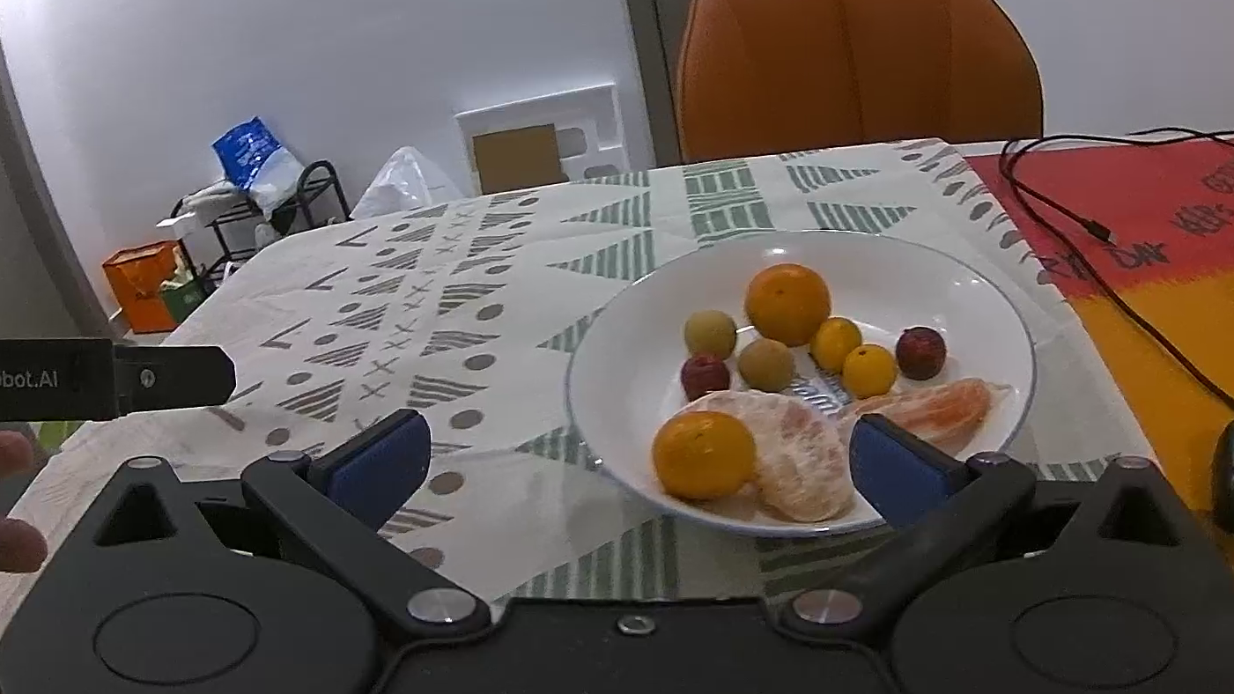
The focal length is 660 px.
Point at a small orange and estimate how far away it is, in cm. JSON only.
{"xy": [786, 299], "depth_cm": 31.4}
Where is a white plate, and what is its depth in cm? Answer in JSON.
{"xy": [889, 284], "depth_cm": 32.6}
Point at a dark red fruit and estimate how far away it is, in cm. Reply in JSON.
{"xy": [918, 347], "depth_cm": 28.1}
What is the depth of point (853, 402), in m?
0.27
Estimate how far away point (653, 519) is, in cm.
25.3
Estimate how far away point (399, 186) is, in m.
1.69
